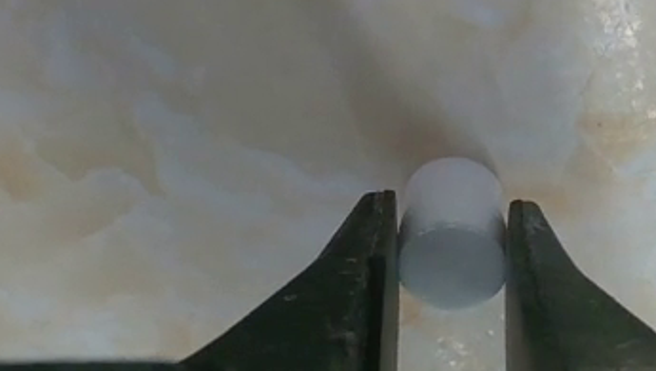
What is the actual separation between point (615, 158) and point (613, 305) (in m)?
0.062

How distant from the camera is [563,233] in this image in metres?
0.159

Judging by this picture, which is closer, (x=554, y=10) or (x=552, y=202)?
(x=554, y=10)

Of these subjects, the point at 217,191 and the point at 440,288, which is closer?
the point at 440,288

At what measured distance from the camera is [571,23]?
0.445ft

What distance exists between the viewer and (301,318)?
9.3 cm

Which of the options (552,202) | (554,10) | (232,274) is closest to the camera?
(554,10)

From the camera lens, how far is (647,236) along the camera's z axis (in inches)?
6.18

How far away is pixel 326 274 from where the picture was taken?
0.107 metres

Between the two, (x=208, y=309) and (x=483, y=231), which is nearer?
(x=483, y=231)

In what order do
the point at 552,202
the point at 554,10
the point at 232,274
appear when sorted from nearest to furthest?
the point at 554,10 → the point at 552,202 → the point at 232,274

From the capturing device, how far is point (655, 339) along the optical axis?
84 millimetres

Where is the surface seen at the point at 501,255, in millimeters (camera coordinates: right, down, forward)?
(30, 12, 138)

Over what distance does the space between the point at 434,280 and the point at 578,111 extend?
4.0 cm

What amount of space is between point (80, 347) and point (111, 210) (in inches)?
1.56

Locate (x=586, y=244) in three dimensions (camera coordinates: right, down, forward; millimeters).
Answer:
(52, 12, 160)

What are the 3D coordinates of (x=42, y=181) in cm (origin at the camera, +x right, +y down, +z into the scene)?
(-5.5, -0.1, 17.1)

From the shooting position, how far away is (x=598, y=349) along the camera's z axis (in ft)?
0.262

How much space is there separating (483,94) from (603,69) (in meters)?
0.022

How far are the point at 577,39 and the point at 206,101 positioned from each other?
6.8cm

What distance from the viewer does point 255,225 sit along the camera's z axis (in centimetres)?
16.9

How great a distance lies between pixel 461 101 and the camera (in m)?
0.147

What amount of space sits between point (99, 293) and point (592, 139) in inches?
4.25
